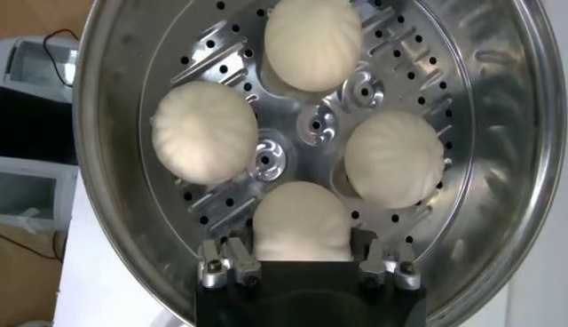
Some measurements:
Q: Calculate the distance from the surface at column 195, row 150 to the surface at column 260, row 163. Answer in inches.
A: 2.4 inches
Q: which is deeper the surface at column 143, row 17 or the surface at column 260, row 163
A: the surface at column 260, row 163
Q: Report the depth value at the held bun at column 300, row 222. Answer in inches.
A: 8.4 inches
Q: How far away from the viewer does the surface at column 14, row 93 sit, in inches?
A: 27.0 inches
